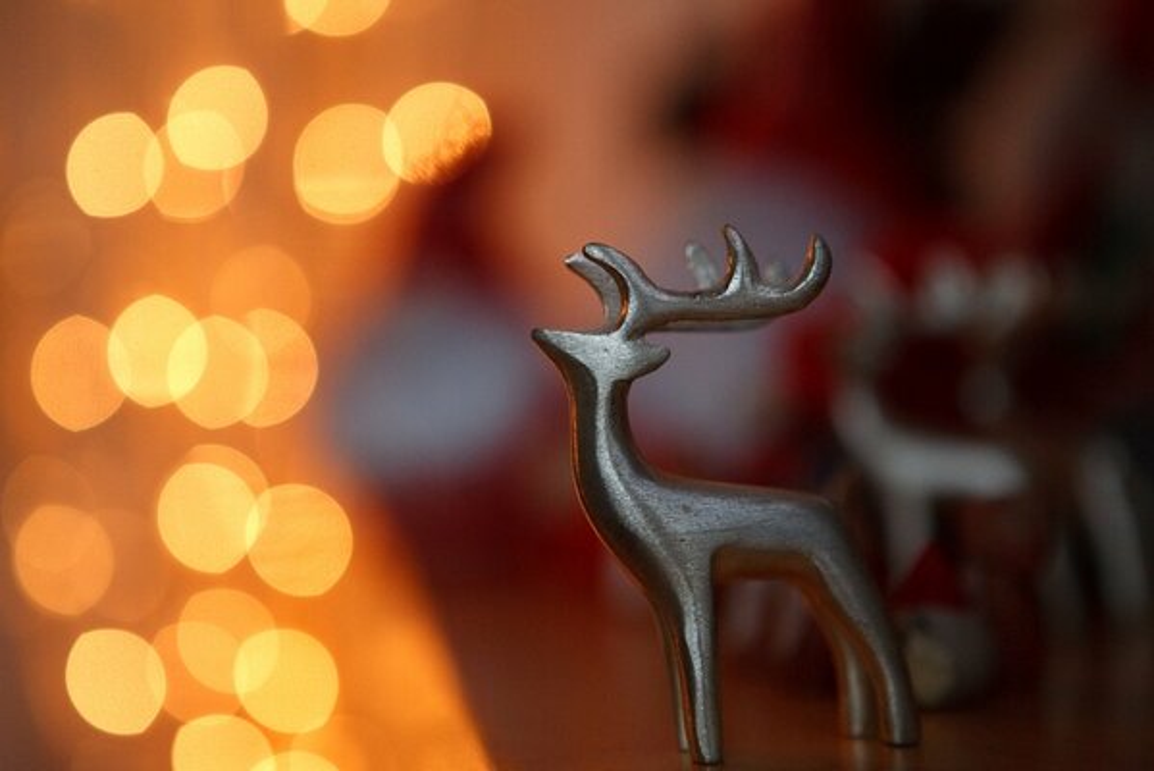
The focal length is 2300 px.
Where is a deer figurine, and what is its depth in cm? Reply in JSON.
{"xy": [715, 511], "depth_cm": 41.6}
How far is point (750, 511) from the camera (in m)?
0.419
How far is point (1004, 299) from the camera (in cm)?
59.2
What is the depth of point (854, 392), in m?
0.575
